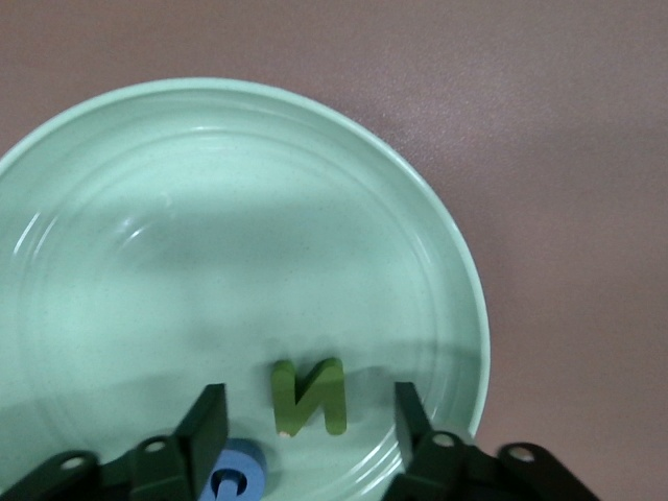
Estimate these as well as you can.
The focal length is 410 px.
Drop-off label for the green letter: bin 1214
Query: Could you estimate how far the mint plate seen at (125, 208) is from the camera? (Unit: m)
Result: 0.153 meters
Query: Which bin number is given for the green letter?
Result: Bin 1214
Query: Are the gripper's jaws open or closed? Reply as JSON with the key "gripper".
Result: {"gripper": "open"}
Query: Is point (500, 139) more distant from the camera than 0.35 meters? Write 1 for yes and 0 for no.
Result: 0
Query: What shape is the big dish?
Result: Round, with a raised rim
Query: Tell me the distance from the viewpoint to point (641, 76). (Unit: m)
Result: 0.153 meters
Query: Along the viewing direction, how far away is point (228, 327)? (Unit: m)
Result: 0.164 meters
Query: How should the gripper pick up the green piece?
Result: Lower the open jaws on either side of it and close them gently so it doesn't slip on the smooth surface.
